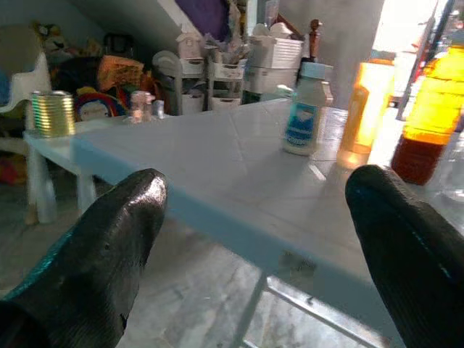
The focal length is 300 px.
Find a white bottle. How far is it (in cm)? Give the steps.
Pixel: (313, 97)
Endpoints: (299, 154), (321, 64)
Size in the image = √((321 - 299)² + (154 - 64)²) = 93 px
Physical size ≈ 13.1 cm
Distance from the camera = focal length × physical size / size in the image = 300 × 13.1 / 93 = 42.3 cm
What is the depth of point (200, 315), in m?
1.014
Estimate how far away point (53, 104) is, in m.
1.188
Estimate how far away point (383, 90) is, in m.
0.394
